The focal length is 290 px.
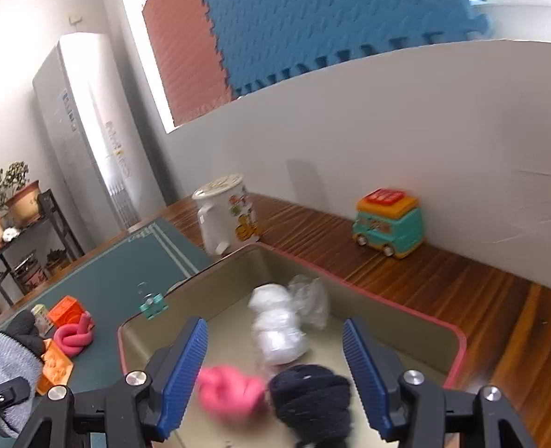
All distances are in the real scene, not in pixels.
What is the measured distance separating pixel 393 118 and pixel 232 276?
0.820ft

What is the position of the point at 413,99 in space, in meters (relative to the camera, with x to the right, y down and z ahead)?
(0.139, -0.129, 0.248)

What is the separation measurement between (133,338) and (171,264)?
23.4cm

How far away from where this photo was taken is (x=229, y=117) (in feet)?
2.03

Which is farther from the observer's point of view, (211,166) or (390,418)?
(211,166)

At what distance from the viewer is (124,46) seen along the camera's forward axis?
49.05 inches

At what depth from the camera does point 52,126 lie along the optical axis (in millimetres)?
1178

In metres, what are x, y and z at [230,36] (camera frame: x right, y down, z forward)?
(-0.096, -0.408, 0.519)

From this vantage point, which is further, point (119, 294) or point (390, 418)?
point (119, 294)

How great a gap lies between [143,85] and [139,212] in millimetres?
674

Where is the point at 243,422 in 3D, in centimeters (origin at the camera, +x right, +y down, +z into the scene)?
(-2.4, 14.8, 17.6)

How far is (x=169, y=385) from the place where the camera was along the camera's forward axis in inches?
2.77

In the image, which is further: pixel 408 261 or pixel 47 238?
pixel 47 238

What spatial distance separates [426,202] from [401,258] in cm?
7.1

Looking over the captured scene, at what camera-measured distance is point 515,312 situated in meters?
0.18

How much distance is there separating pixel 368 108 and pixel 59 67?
1.51 meters

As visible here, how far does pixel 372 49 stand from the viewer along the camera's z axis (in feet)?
0.95

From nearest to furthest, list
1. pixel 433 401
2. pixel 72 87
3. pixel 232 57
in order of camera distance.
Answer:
pixel 433 401 < pixel 232 57 < pixel 72 87

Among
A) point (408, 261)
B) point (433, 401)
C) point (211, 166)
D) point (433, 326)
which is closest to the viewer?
point (433, 401)

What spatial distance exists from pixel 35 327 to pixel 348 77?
1.430ft

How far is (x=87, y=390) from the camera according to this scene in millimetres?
242

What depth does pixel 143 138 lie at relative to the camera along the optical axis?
4.700 ft

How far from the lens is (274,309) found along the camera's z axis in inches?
9.18
